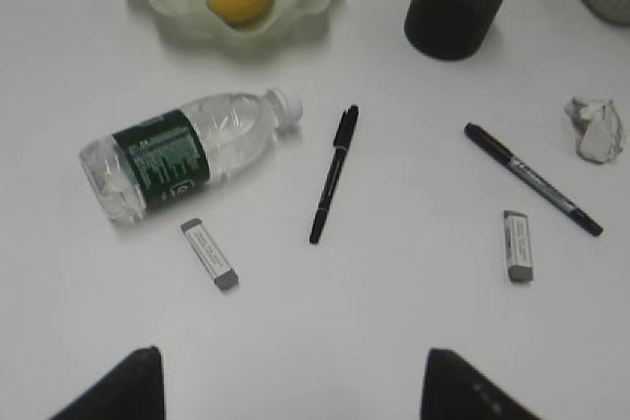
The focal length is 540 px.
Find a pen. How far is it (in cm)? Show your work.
Pixel: (478, 136)
Edges: (466, 125), (600, 232)
Apparent size = √((600 − 466)² + (232 − 125)²) = 171 px
Real size ≈ 13.8 cm
Distance from the camera = focal length × real size ÷ apparent size = 540 × 13.8 ÷ 171 = 43.6 cm
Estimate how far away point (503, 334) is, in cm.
39.3
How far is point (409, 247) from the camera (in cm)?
42.0
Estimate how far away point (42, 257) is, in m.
0.392
